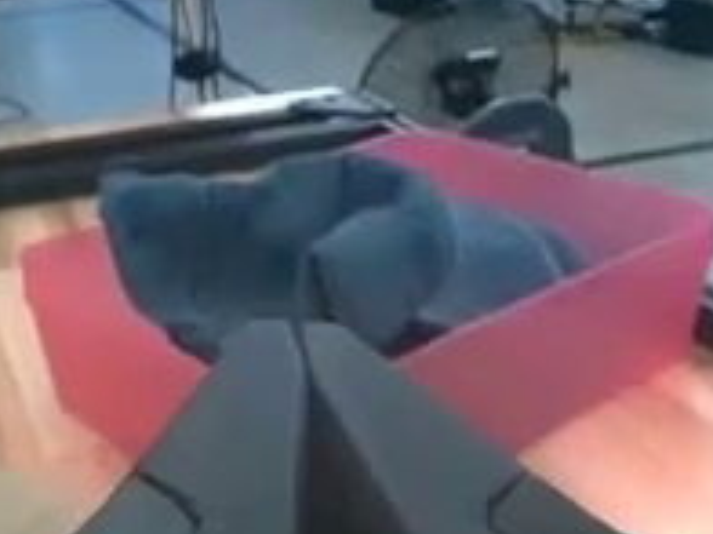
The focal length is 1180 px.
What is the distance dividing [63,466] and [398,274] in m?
0.153

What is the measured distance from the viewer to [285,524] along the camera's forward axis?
70mm

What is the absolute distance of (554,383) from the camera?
1.555 feet

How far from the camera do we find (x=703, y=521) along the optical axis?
431 mm

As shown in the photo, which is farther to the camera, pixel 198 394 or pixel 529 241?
pixel 529 241

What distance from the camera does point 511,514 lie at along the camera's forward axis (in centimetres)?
7.3

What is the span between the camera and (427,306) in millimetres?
435

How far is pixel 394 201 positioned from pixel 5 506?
26.7 centimetres

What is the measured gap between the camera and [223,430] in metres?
0.082

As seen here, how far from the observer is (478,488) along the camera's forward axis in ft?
0.250

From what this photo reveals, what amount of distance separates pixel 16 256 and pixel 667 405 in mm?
356

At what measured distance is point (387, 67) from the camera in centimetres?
296.5

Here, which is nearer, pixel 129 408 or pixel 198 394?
pixel 198 394

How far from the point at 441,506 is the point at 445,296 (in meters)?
0.373

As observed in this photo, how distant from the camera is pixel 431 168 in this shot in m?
0.644

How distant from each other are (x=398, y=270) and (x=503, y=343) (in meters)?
0.048

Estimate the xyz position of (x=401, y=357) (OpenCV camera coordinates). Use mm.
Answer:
(14, 30, 411)

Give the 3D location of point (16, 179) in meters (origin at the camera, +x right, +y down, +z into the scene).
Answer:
(-0.219, -0.056, 0.734)

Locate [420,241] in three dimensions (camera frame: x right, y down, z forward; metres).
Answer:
(0.021, -0.010, 0.440)

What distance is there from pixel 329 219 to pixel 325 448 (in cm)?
41.8
